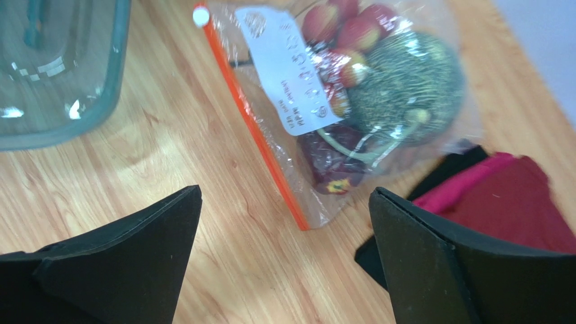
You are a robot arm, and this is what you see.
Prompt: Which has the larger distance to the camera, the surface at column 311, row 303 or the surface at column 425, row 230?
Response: the surface at column 311, row 303

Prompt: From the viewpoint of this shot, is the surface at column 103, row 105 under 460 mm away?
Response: yes

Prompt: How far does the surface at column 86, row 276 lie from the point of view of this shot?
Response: about 66 mm

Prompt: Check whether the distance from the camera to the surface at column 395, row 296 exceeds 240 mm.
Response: no

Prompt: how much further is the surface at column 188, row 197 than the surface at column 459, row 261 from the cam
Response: about 61 mm

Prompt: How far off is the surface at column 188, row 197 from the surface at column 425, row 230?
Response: about 98 mm

